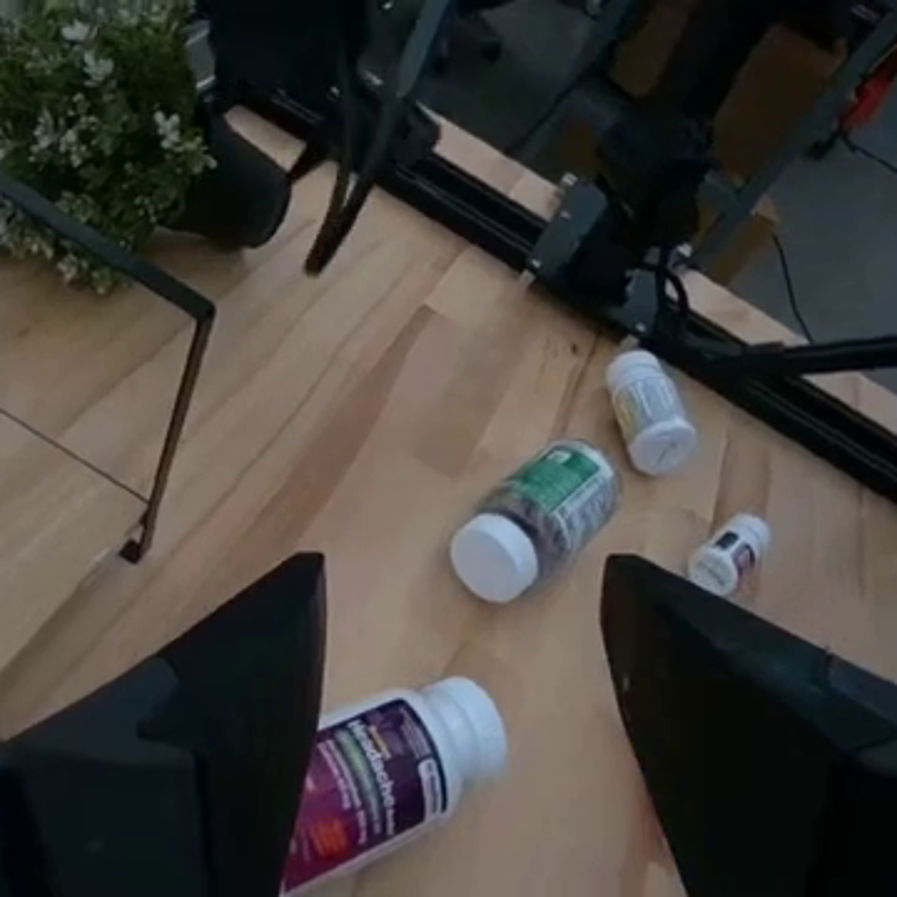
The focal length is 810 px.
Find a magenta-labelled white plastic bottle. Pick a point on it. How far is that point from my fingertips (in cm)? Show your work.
Where the fingertips would meet: at (476, 597), depth ≈ 11.0 cm
Magenta-labelled white plastic bottle: at (397, 771), depth ≈ 33.8 cm
Forward = object depth - fingertip depth = 33.8 - 11.0 = 22.8 cm
Right of the fingertips ≈ -1.2 cm
Down from the fingertips ≈ 11.3 cm
Straight-line distance = sqrt(forward^2 + right^2 + down^2) = sqrt(22.8^2 + (-1.2)^2 + 11.3^2) = 25.5 cm
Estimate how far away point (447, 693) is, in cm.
37.9
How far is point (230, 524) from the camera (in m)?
0.46
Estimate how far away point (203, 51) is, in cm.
52.0
